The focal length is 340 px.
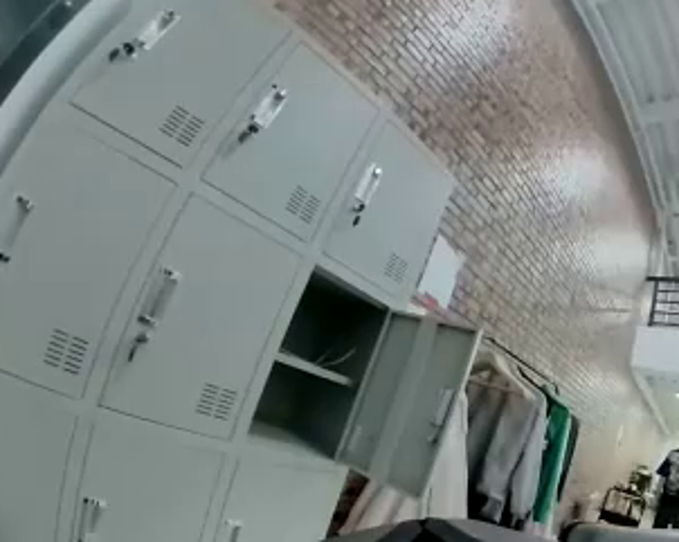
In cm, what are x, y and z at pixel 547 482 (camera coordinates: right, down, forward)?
(100.2, 103.5, 124.2)

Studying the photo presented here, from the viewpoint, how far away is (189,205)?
25.44 inches

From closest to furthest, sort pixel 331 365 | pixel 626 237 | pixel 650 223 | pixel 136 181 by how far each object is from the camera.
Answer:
pixel 136 181 → pixel 331 365 → pixel 626 237 → pixel 650 223

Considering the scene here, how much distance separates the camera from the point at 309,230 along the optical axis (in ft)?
2.514

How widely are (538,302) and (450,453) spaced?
144.4cm

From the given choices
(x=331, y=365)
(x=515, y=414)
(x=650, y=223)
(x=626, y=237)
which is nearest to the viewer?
(x=331, y=365)

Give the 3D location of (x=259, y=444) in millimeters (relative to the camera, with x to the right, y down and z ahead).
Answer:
(-189, 365, 689)

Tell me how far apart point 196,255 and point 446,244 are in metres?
1.199

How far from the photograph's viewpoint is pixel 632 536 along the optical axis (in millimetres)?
71

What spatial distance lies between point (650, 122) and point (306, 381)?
571.7cm

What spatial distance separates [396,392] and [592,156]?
3.300 m

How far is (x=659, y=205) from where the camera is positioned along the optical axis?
436.9cm

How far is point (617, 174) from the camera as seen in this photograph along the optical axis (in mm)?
3151

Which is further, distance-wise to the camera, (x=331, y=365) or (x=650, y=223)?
(x=650, y=223)

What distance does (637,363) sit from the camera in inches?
138.22

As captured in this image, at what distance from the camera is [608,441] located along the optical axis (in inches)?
126.47

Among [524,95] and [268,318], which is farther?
[524,95]

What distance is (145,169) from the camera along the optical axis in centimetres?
60.7

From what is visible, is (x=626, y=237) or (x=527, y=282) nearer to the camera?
(x=527, y=282)

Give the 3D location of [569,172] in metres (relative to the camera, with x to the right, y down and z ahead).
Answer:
(1.795, -0.900, 2.371)

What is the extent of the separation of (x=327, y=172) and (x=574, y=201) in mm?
2551

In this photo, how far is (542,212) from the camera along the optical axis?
82.94 inches

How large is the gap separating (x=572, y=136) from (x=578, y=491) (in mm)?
3828
